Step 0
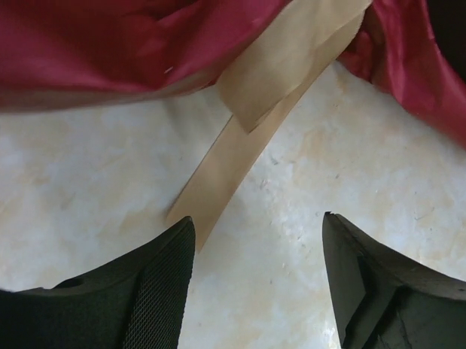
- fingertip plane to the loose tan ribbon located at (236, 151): 5.5 centimeters
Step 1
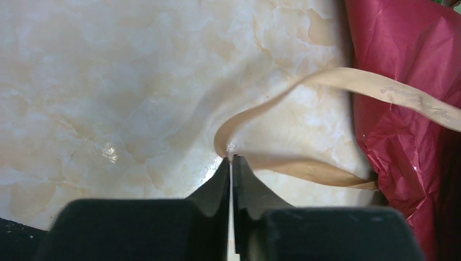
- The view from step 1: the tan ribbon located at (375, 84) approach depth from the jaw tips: 6.9 centimeters
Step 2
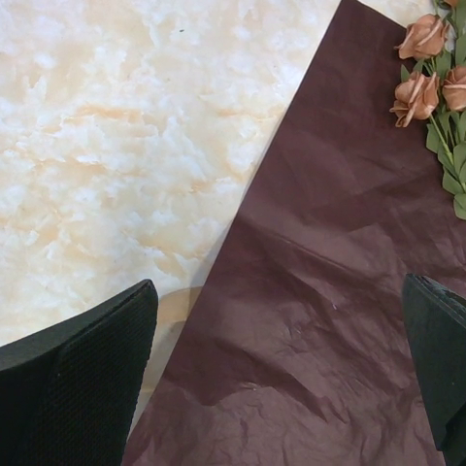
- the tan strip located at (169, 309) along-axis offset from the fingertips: 9.0 centimeters
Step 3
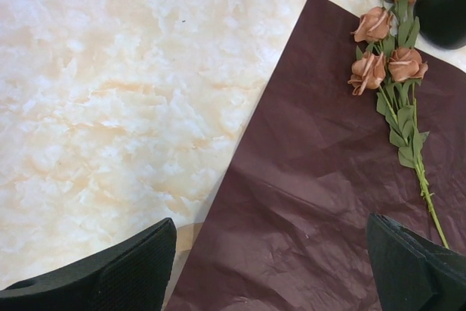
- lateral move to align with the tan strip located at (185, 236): Left: 9.3 centimeters
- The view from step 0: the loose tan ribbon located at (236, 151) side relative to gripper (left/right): Left
